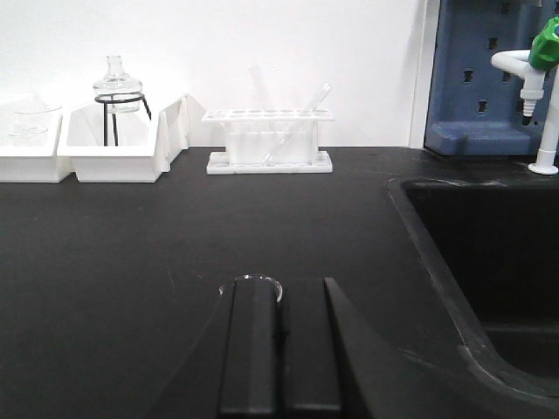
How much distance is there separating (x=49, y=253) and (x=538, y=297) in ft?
2.526

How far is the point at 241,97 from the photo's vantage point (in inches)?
33.87

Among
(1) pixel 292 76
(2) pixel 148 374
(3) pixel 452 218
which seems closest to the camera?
(2) pixel 148 374

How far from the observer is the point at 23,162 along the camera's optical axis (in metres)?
0.699

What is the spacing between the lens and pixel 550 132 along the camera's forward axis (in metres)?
0.696

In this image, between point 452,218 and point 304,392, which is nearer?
point 304,392

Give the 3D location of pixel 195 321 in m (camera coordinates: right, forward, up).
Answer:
(-0.075, 0.394, -0.115)

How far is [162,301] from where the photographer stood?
0.422m

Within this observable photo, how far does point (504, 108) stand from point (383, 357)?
868 millimetres

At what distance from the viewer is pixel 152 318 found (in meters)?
0.399

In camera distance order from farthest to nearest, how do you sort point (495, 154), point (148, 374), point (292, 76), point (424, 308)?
point (292, 76) > point (495, 154) > point (424, 308) > point (148, 374)

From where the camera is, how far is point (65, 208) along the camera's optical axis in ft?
2.051

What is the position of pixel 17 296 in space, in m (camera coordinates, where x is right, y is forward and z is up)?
(-0.260, 0.434, -0.100)

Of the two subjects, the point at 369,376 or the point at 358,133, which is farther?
the point at 358,133

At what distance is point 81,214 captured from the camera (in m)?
0.606

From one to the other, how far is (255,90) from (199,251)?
445 mm

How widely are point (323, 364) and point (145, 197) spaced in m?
0.610

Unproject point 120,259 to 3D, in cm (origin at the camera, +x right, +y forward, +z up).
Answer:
(-17.9, 49.4, -7.3)

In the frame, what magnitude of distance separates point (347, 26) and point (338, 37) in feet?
0.080

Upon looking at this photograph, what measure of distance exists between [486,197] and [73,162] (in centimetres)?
66.0

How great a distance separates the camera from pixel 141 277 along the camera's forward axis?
1.514 feet

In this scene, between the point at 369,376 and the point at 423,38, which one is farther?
the point at 423,38

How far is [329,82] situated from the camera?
0.843 metres
